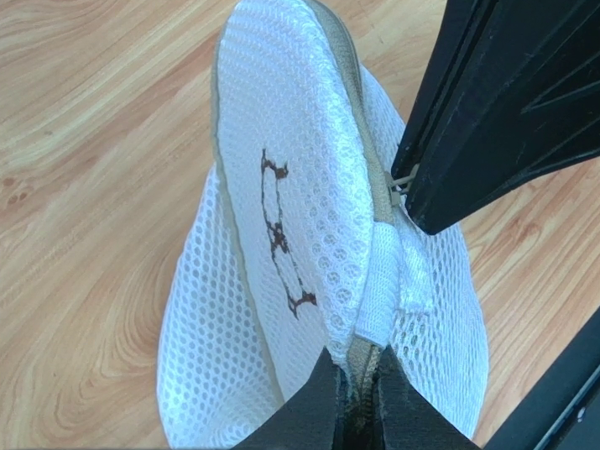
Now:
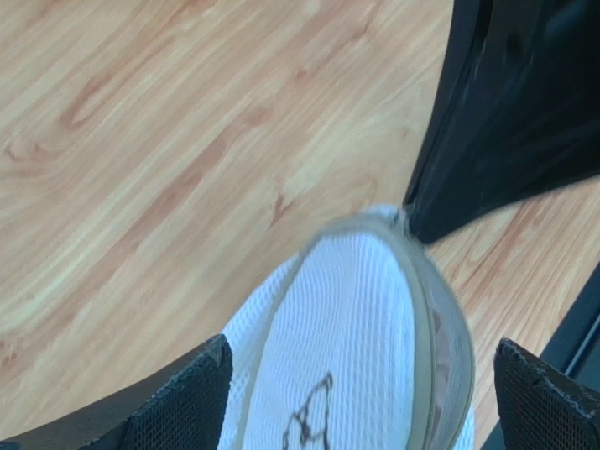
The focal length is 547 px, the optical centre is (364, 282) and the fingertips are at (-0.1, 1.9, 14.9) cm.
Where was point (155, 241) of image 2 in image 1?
[196, 90]
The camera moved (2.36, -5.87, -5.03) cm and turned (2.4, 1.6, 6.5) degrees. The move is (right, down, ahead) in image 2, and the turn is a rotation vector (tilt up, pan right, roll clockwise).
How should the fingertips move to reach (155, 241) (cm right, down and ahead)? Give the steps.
Match in image 1: (196, 90)
Lens distortion: small
Corrected for the turn = (196, 90) rotated by (-2.4, -1.6, -6.5) degrees = (162, 135)
Disparity in y = 135 - 241 = -106 px
Pixels from centre = 135 - 282 = -147 px
Depth = (focal length * move down - pixels from centre * move ahead) / disparity = (547 * (-5.87) - (-147) * (-5.03)) / (-106) = (-3210.89 - 739.41) / (-106) = -3950.3 / (-106) = 37.3 cm
Right of the camera = (x - centre x) * depth / focal length = (155 - 364) * 37.3 / 547 = -14.3 cm
Down from the camera = (y - centre y) * depth / focal length = (241 - 282) * 37.3 / 547 = -2.8 cm
From the fingertips = (right, down, depth) - fingertips = (-14.3, -2.8, 37.3) - (-0.1, 1.9, 14.9) = (-14.2, -4.7, 22.4) cm
Between the fingers? no
